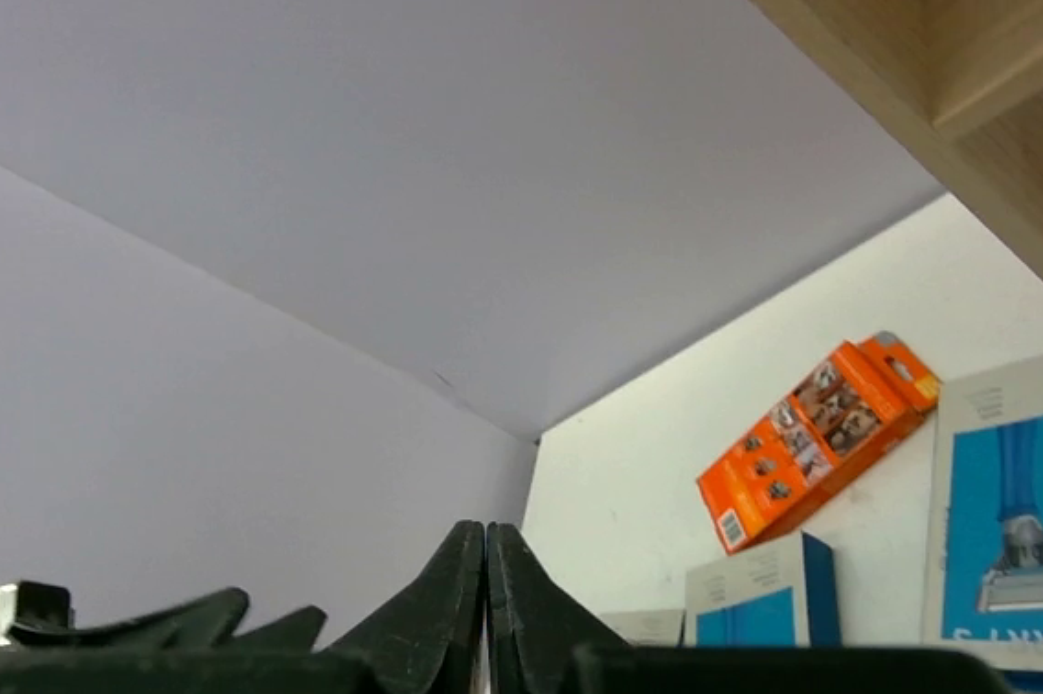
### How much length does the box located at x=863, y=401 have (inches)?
approximately 7.8 inches

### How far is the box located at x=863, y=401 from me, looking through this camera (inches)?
approximately 20.9 inches

